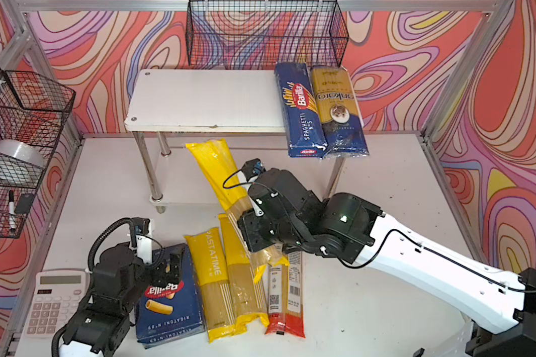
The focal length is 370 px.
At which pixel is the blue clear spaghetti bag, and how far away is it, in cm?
(346, 137), 70.7 cm
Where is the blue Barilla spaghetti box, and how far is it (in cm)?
(305, 139), 68.9 cm
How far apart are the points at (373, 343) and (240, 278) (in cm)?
33.0
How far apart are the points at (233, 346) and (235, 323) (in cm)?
4.9
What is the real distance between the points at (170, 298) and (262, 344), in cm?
23.1
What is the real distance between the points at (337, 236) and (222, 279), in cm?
48.9
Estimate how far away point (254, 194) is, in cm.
51.8
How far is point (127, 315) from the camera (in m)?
0.610
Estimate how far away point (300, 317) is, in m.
0.849
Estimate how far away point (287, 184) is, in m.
0.496
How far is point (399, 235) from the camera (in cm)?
44.3
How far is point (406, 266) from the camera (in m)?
0.439
